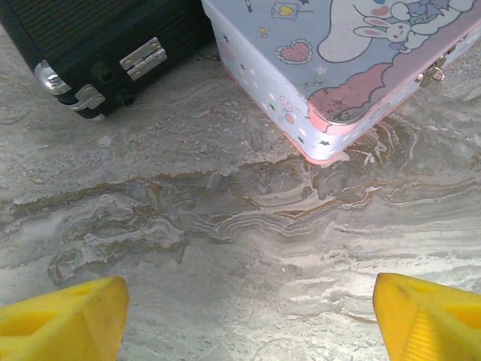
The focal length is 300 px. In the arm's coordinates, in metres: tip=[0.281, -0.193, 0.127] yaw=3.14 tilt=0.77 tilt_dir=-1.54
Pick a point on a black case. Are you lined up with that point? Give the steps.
Black case: pixel (98, 37)
Going straight down, the gripper lands at: (251, 282)
Gap right in the image ~ -0.092 m
Gap up in the image ~ 0.144 m
Image right, in the arm's axes = (cos(yaw), sin(yaw)) = (cos(3.14), sin(3.14)) = (-1.000, 0.002)
Image up, in the arm's axes = (-sin(yaw), cos(yaw)) = (-0.002, -1.000)
Move = gap right * image right + gap up * image up = -0.092 * (-1.000, 0.002) + 0.144 * (-0.002, -1.000) = (0.092, -0.144) m
Target = tip + move = (0.281, -0.193) + (0.092, -0.144) = (0.373, -0.337) m
Distance to move = sqrt(0.092**2 + (-0.144)**2) = 0.171 m
Lined up (within 0.02 m)? 0.171 >= 0.02, so no
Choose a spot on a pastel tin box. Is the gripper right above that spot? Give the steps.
Pastel tin box: pixel (331, 68)
Going straight down, the gripper lands at: (251, 282)
Gap right in the image ~ 0.045 m
Gap up in the image ~ 0.107 m
Image right, in the arm's axes = (cos(yaw), sin(yaw)) = (cos(3.14), sin(3.14)) = (-1.000, 0.002)
Image up, in the arm's axes = (-sin(yaw), cos(yaw)) = (-0.002, -1.000)
Move = gap right * image right + gap up * image up = 0.045 * (-1.000, 0.002) + 0.107 * (-0.002, -1.000) = (-0.045, -0.107) m
Target = tip + move = (0.281, -0.193) + (-0.045, -0.107) = (0.236, -0.300) m
Distance to move = sqrt((-0.045)**2 + (-0.107)**2) = 0.116 m
Lined up (within 0.02 m)? 0.116 >= 0.02, so no
